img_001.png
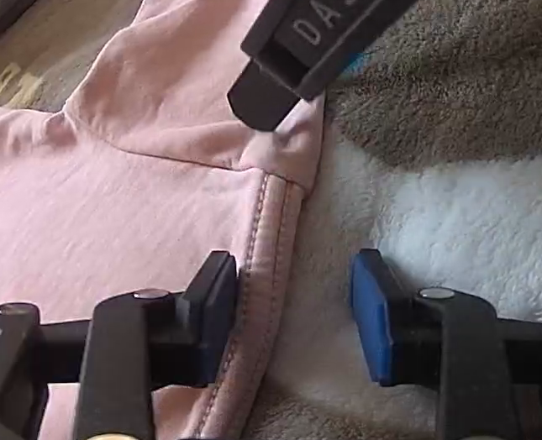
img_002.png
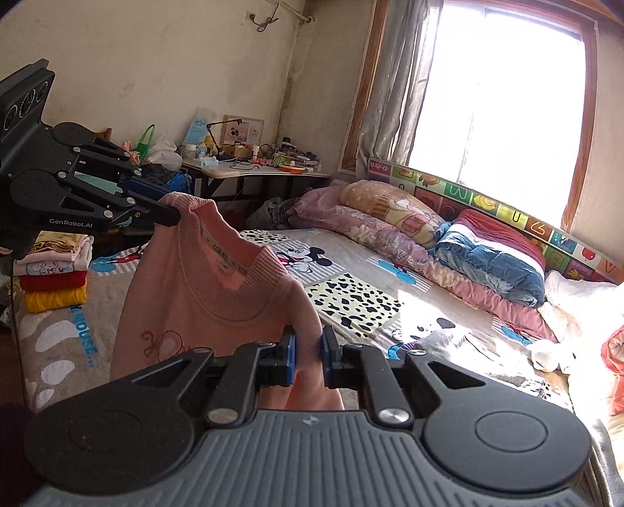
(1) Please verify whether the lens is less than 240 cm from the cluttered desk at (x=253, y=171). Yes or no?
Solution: Yes
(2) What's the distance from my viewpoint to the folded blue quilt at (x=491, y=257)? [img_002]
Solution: Approx. 107.7 cm
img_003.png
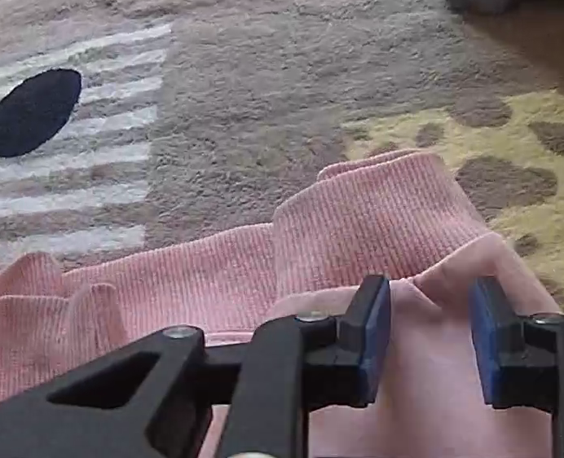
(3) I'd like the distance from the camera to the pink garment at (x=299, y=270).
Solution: Approx. 18.1 cm
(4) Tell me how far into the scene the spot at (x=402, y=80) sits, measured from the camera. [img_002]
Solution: Approx. 144.4 cm
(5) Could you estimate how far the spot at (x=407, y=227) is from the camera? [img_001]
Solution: Approx. 15.2 cm
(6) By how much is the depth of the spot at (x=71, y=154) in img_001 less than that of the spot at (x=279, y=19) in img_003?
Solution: 4.7 cm
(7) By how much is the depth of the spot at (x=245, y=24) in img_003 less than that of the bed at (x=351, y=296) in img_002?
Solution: 64.1 cm
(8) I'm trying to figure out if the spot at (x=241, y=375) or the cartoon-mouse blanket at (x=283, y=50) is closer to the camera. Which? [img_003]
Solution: The spot at (x=241, y=375)
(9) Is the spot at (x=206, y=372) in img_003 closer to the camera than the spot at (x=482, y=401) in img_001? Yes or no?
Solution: No
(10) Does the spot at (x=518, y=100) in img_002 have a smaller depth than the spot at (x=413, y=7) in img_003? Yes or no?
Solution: No
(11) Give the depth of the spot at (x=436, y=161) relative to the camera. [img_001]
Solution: Approx. 15.8 cm
